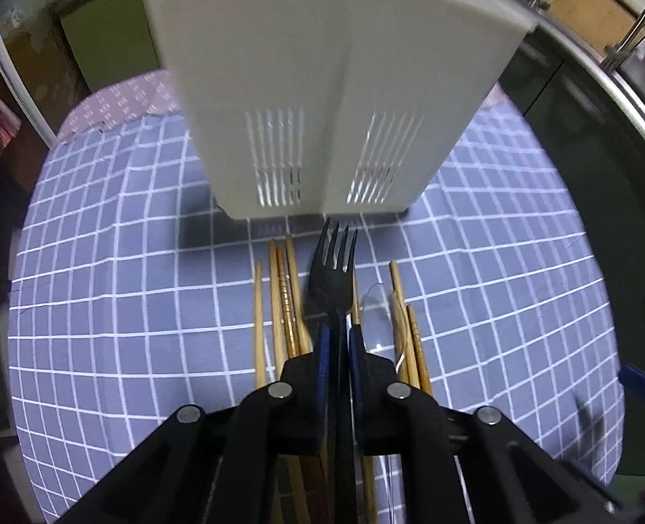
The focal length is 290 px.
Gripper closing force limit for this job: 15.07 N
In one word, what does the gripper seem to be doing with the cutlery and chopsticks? Sorting
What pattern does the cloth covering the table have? A grid of white lines
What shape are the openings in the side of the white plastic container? They are long, narrow slots.
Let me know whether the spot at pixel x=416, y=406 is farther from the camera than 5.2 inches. No.
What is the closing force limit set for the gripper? 15.07 N
